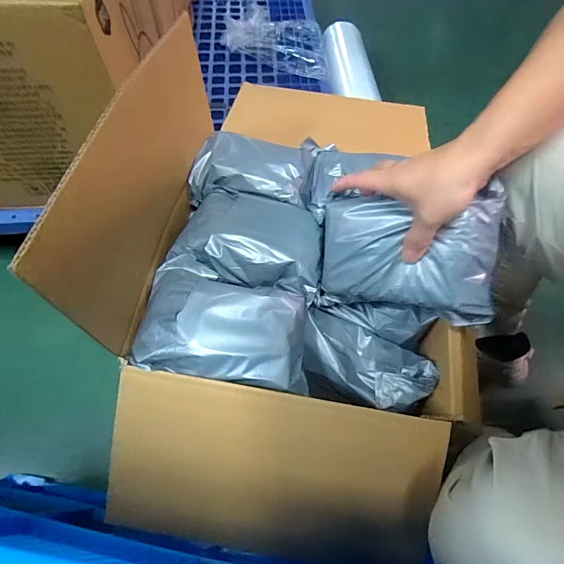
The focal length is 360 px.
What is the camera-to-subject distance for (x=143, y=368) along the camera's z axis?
0.38 metres

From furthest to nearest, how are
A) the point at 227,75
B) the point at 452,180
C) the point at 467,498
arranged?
the point at 227,75, the point at 452,180, the point at 467,498

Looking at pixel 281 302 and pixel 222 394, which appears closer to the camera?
pixel 222 394

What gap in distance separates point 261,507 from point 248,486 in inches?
1.10

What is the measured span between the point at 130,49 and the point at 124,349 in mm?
495

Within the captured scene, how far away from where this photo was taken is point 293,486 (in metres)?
0.38

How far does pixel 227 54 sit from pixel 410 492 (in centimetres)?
114.9

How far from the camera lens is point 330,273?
0.43 m

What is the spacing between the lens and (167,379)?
378 millimetres

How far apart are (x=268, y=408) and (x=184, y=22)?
431 millimetres

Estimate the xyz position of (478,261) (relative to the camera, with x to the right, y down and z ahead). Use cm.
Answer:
(20.1, -2.2, 36.0)

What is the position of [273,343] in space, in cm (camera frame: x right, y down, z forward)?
(-0.7, 6.5, 39.4)

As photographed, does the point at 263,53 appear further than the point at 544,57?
Yes

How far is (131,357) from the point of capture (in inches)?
15.08

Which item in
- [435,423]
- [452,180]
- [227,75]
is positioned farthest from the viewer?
[227,75]

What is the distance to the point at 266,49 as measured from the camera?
3.428 ft

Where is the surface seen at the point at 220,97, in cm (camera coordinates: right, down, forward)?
(-16.1, -48.9, 94.8)

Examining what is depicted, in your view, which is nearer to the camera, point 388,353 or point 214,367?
point 214,367

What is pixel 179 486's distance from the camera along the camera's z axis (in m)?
0.39

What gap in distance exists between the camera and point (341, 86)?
1.02 meters

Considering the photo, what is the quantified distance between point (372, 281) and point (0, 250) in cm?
88.3

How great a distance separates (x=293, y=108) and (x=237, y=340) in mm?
435

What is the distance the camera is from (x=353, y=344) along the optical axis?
1.491ft
